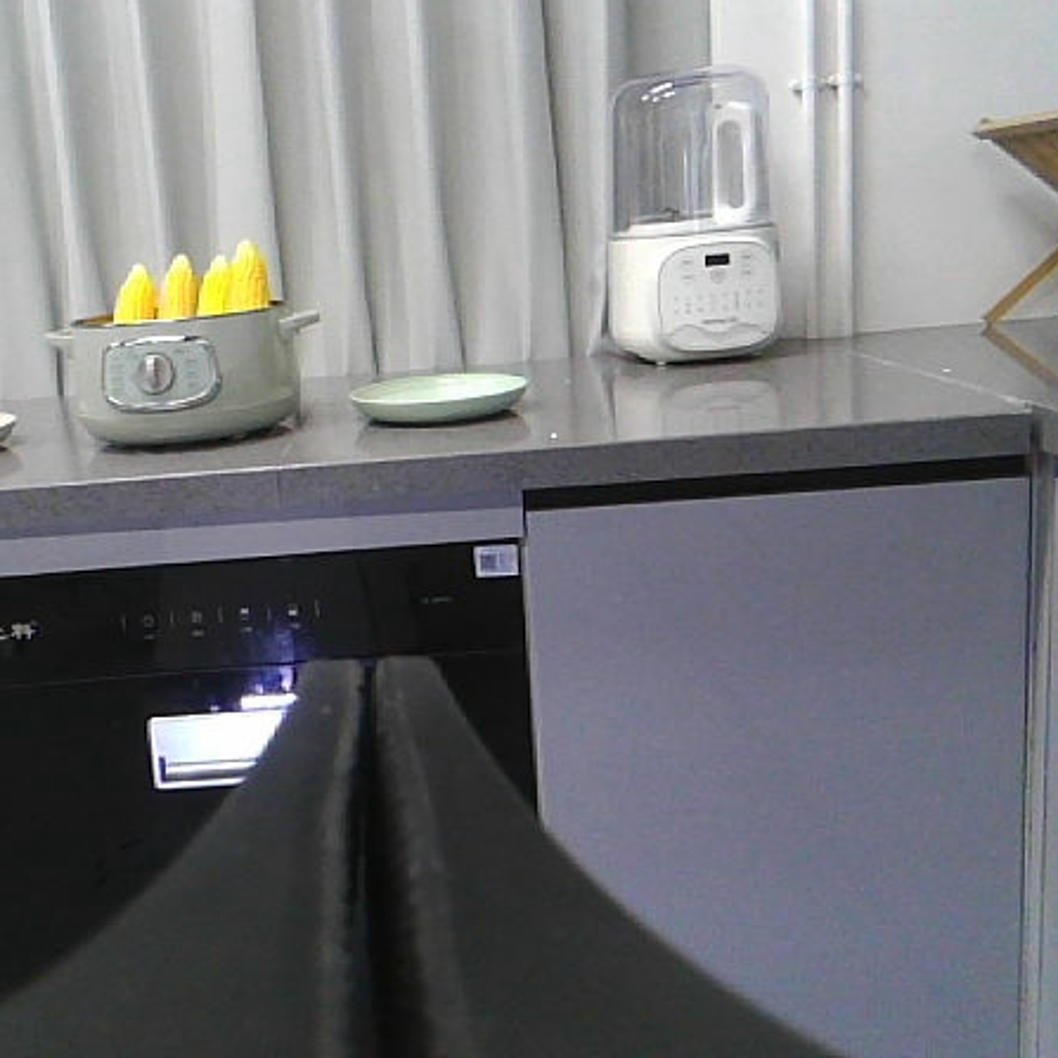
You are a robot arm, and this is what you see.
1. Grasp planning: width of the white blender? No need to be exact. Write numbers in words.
twenty centimetres
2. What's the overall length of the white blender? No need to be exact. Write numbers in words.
thirty-five centimetres
